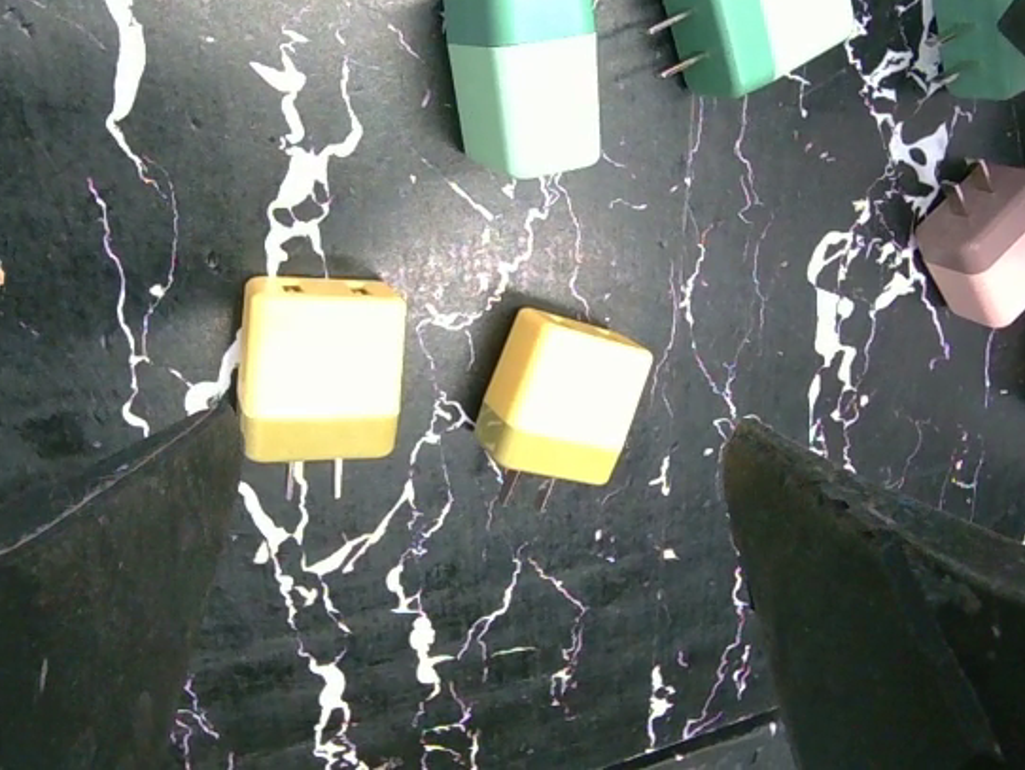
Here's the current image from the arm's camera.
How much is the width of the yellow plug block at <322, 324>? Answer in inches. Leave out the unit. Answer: 1.6
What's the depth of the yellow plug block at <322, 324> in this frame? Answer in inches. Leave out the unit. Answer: 8.2
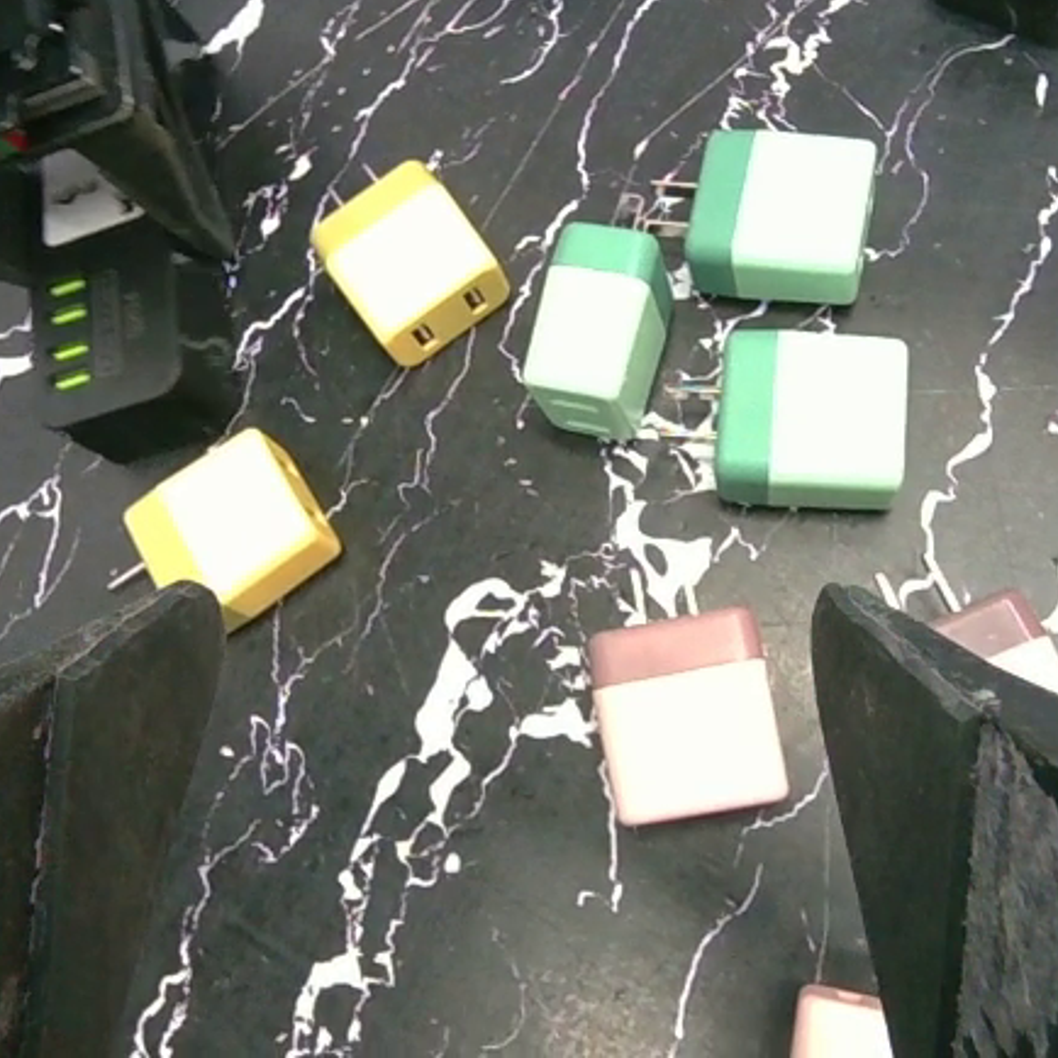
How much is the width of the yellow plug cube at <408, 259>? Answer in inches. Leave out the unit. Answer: 1.6
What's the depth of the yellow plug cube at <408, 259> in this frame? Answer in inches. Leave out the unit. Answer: 11.7
